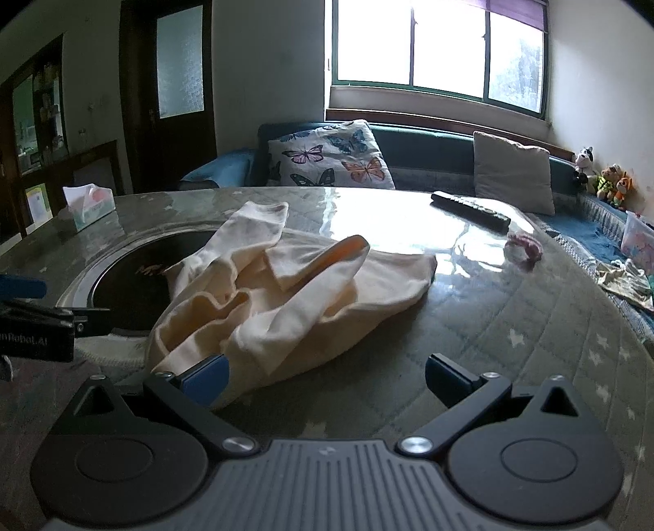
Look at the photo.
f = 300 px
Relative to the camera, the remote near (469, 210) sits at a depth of 509 mm.
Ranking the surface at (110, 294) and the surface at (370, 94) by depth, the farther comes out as the surface at (370, 94).
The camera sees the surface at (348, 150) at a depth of 1542 mm.
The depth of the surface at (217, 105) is 1759 mm.
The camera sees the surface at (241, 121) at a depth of 1820 mm.
